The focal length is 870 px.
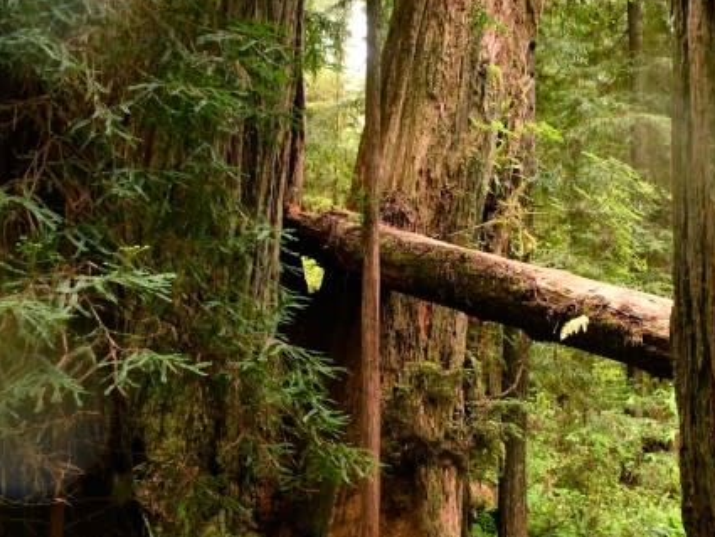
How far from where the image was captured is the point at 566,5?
10.9 metres

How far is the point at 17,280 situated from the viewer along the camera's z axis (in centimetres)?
480

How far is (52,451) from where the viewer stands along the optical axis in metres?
5.13

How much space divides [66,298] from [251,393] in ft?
4.66

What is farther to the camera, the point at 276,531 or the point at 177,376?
the point at 276,531

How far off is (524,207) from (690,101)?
472cm

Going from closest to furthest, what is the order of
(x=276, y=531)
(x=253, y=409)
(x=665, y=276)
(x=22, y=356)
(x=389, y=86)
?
(x=22, y=356) → (x=253, y=409) → (x=276, y=531) → (x=389, y=86) → (x=665, y=276)

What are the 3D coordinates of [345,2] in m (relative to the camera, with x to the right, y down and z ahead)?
(-0.10, -2.78, 9.36)

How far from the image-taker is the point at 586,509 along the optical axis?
424 inches

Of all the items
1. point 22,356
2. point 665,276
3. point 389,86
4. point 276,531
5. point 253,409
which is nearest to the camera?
point 22,356

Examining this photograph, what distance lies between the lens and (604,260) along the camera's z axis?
10.5m

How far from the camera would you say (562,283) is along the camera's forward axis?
6.80 meters

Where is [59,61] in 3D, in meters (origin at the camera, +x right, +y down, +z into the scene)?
(-1.57, -1.11, 5.02)

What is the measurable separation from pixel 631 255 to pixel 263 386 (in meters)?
6.47

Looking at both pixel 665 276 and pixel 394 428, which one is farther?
pixel 665 276

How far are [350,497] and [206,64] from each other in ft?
14.1

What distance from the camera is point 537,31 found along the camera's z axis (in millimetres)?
10207

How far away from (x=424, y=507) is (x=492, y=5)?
5.35 metres

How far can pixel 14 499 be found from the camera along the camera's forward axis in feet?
16.7

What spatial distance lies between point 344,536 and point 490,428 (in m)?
1.77

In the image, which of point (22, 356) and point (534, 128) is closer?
point (22, 356)

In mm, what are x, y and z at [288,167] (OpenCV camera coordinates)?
(-532, -808, 7217)

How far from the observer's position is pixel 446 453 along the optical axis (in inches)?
333
